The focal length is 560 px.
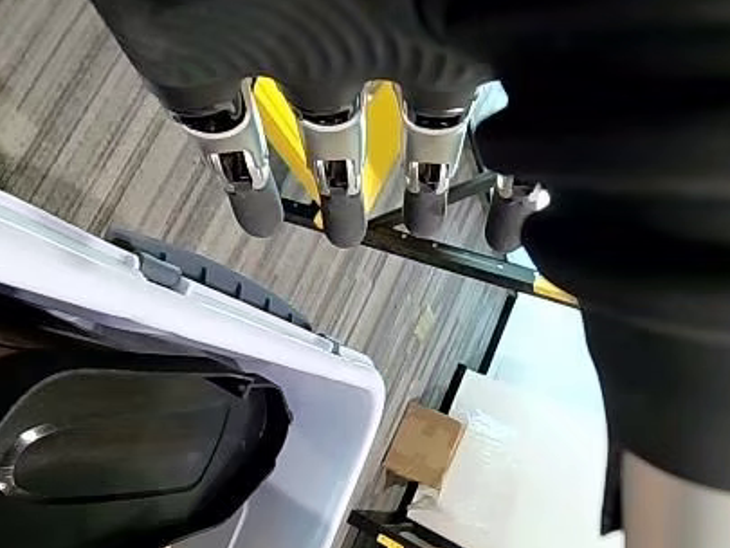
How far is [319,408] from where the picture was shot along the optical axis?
432 millimetres

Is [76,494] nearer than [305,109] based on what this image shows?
No

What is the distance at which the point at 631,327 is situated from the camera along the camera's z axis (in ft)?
0.212

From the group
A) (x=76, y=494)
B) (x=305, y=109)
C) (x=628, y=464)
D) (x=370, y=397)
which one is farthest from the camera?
(x=370, y=397)

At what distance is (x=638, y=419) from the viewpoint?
72 millimetres

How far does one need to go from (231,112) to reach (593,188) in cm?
7.8

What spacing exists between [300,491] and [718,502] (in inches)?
15.38

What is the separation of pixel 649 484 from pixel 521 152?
0.049 metres

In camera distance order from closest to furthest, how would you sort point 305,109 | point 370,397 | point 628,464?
1. point 628,464
2. point 305,109
3. point 370,397

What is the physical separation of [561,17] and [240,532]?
1.410ft

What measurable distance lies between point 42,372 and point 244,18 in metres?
0.203

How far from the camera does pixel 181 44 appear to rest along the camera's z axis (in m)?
0.091

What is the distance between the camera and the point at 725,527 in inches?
2.63

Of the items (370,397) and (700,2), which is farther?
(370,397)

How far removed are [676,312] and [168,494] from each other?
0.357 metres

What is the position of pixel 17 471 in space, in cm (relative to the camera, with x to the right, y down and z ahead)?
(-16.3, 9.2, 25.6)

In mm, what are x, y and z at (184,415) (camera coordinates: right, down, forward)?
(-114, 90, 350)

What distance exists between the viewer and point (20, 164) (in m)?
0.577

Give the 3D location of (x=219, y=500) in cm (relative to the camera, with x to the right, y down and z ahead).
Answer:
(-10.4, 16.0, 38.2)

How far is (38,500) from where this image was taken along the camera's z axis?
10.58 inches

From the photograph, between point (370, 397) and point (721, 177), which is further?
point (370, 397)

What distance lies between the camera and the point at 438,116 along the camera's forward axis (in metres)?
0.128

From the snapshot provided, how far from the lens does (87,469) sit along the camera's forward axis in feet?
0.956
